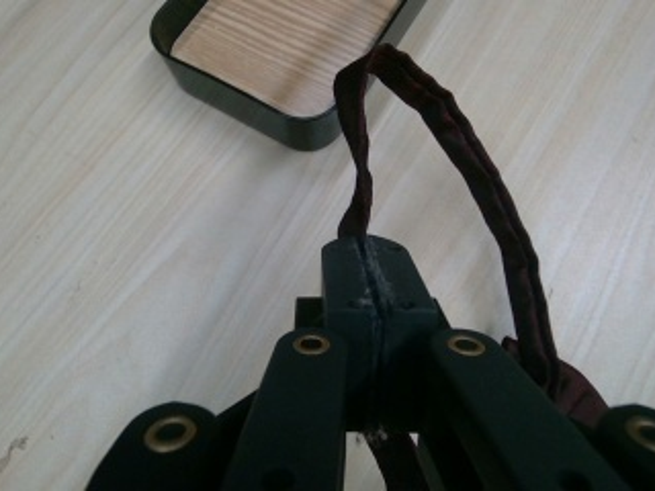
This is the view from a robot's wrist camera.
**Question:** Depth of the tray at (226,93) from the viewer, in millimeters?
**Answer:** 199 millimeters

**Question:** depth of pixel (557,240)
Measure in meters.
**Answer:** 0.203 meters

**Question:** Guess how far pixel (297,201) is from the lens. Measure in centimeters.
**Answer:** 20.9 centimeters

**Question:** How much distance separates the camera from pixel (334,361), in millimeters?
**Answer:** 71 millimeters

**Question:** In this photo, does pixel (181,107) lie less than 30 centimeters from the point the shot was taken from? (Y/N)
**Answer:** Y

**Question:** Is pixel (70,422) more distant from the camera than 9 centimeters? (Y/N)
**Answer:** Y

